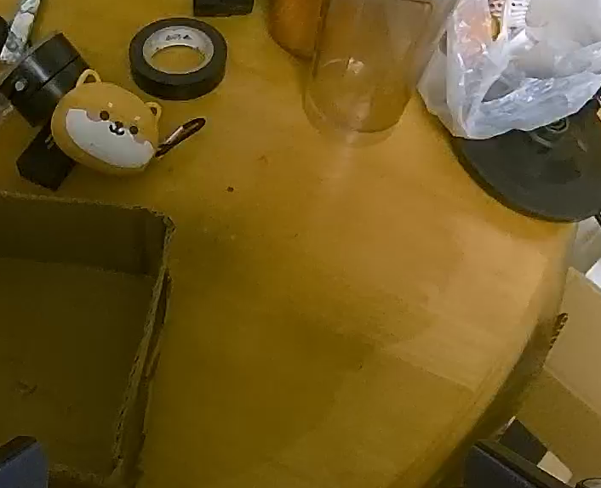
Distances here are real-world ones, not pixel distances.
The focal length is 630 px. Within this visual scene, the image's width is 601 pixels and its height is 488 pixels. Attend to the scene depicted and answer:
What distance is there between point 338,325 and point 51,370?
17.1cm

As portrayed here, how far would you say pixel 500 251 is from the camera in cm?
43.1

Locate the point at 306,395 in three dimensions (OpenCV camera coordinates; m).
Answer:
(0.004, 0.087, 0.360)

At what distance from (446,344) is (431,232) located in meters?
0.08

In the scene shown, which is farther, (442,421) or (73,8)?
(73,8)

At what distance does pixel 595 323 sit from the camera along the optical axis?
1.629ft

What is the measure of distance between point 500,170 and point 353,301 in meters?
0.15

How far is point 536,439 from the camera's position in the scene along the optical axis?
0.49 m

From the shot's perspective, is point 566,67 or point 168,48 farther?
point 168,48

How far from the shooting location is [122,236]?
336 millimetres

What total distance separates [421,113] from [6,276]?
0.32 metres

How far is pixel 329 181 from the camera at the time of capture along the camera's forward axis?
1.428ft

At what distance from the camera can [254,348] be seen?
369 millimetres

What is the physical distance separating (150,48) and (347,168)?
6.86 inches

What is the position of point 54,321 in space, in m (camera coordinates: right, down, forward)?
(-0.142, 0.044, 0.348)

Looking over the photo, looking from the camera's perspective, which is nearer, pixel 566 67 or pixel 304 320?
pixel 304 320

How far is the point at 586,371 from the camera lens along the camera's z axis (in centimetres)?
51.1

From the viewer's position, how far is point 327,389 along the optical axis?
1.193 ft

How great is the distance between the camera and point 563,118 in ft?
1.45

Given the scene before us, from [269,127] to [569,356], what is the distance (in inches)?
12.57

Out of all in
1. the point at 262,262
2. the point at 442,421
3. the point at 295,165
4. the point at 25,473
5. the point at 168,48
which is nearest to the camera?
the point at 25,473

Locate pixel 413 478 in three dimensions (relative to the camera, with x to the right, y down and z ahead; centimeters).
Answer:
(6.7, 13.4, 34.8)

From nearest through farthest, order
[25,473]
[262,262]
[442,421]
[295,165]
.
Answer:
[25,473] < [442,421] < [262,262] < [295,165]
